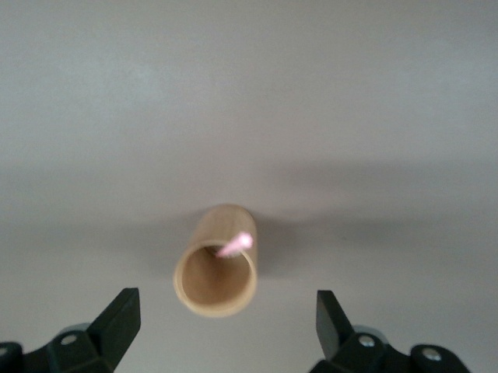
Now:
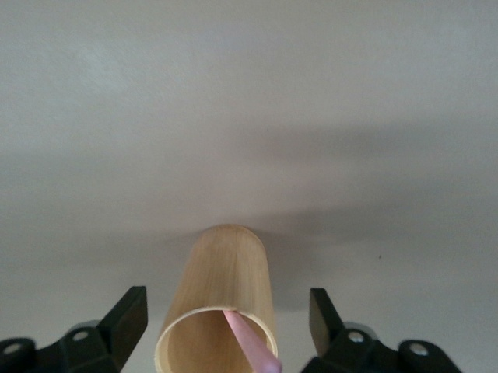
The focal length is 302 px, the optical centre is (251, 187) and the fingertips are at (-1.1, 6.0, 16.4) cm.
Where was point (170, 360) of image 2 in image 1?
[183, 284]
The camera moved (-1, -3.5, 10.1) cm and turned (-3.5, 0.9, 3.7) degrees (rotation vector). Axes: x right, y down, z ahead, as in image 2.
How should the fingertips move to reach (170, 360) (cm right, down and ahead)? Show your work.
Match in image 1: (183, 284)
Lens distortion: small
Corrected for the turn = (183, 284) rotated by (3.5, -0.9, -3.7) degrees = (185, 269)
Parallax in y = 269 - 360 = -91 px
Pixels from centre = 269 - 187 = 82 px
Depth = (focal length × move down - pixels from centre × move ahead) / parallax = (302 × (-3.5) - 82 × 10.1) / (-91) = (-1057 - 828.2) / (-91) = -1885.2 / (-91) = 20.7 cm
Right of the camera ≈ -5.6 cm
Down from the camera ≈ 12.0 cm
Offset = (right, down, depth) - fingertips = (-5.6, 12.0, 20.7) - (-1.1, 6.0, 16.4) = (-4.5, 6.0, 4.3) cm
If I closed now, would that point be between the fingertips? no
